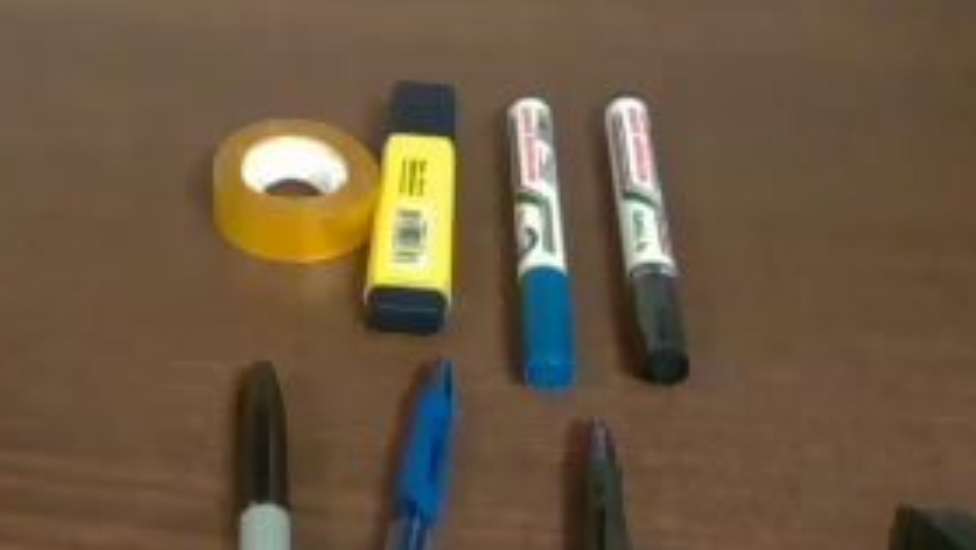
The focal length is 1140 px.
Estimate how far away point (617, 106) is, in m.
0.425
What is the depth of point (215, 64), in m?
0.470
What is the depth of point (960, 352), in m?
0.347
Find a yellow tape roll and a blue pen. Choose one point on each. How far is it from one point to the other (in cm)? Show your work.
Yellow tape roll: at (278, 152), depth ≈ 39.1 cm
Blue pen: at (536, 201), depth ≈ 37.8 cm
Difference across the image ≈ 8.8 cm
Depth difference = 39.1 − 37.8 = 1.3 cm
Distance = √(difference across the image² + depth difference²) = √(8.8² + 1.3²) = 8.9 cm
